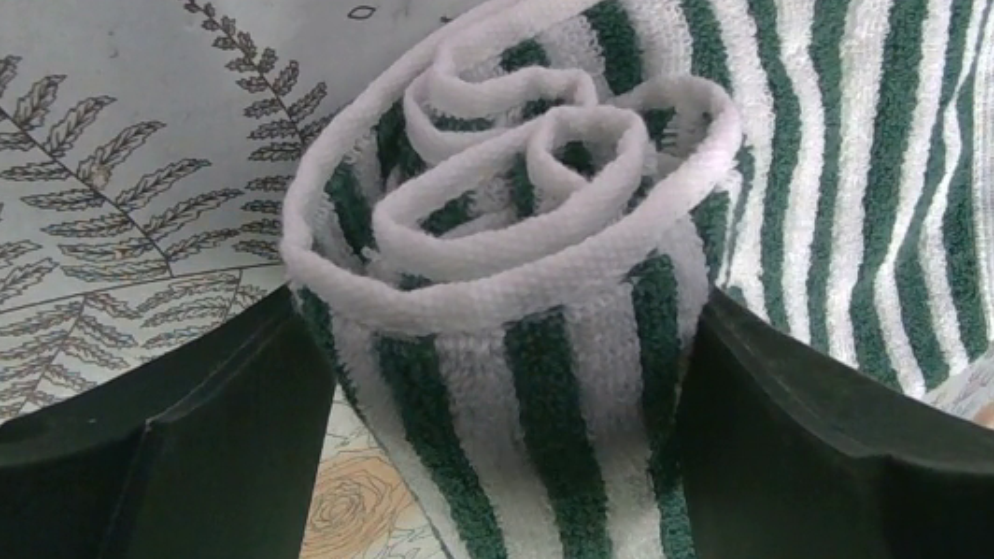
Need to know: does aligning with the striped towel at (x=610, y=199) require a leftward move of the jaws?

no

